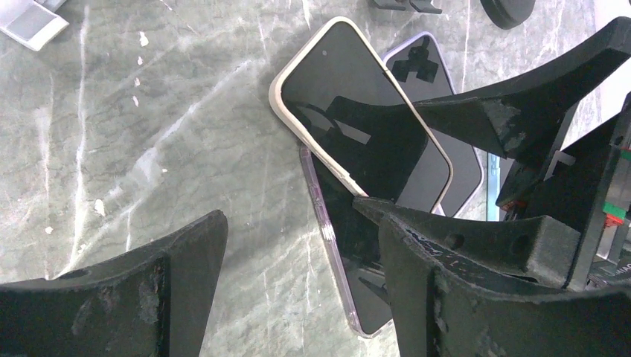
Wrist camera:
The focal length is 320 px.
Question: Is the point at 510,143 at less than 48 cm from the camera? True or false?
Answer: true

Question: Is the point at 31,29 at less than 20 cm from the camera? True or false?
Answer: true

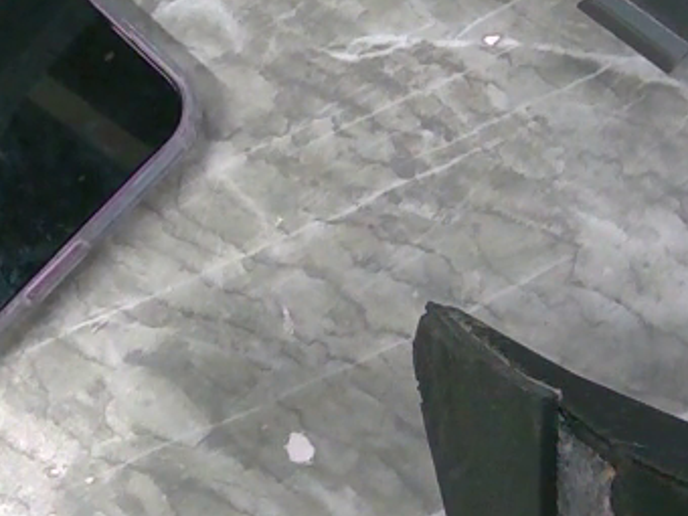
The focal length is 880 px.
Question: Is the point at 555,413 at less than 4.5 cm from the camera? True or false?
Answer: false

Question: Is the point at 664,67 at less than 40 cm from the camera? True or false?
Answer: true

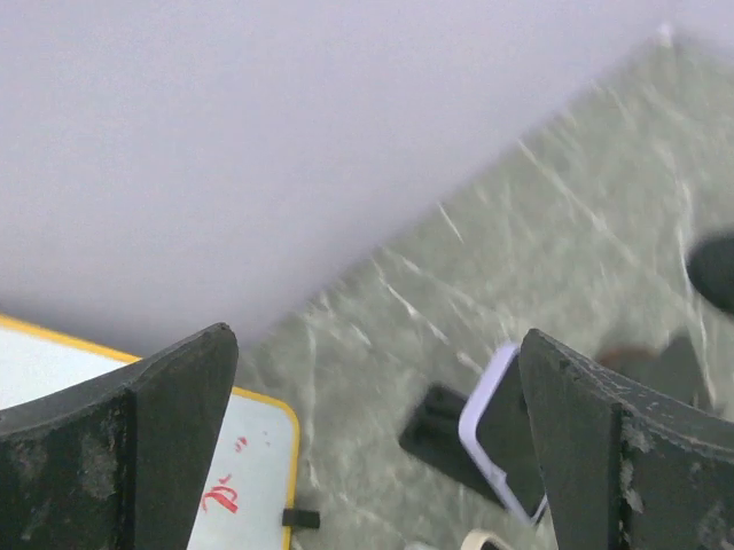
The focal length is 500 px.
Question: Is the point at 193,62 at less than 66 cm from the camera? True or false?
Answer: true

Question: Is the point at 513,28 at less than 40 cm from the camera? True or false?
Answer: false

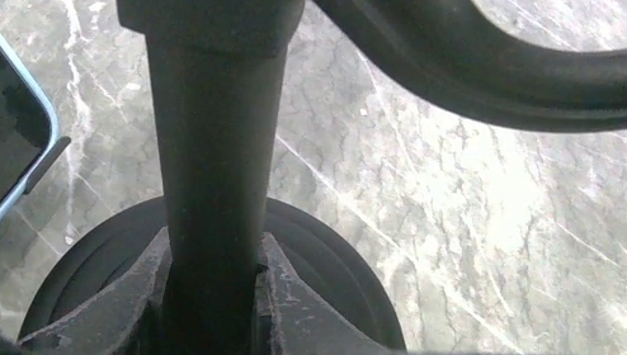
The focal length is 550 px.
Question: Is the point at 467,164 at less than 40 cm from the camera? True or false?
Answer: true

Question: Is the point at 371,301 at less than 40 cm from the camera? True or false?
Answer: true

